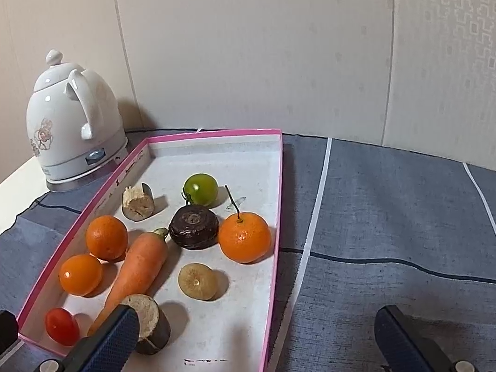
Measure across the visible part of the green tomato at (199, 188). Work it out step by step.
Physical span: about 3.3 cm
Edges: (183, 185), (217, 192)
Apparent span = sqrt((217 - 183)^2 + (192 - 185)^2) = 35 px
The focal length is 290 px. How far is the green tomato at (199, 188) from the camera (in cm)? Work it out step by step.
Distance from the camera = focal length * physical span / apparent span = 290 * 3.3 / 35 = 27.3 cm
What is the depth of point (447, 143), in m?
0.312
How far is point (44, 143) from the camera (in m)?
0.292
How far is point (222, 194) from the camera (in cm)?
29.1
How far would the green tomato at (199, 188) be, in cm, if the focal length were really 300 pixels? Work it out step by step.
Distance from the camera = focal length * physical span / apparent span = 300 * 3.3 / 35 = 28.3 cm
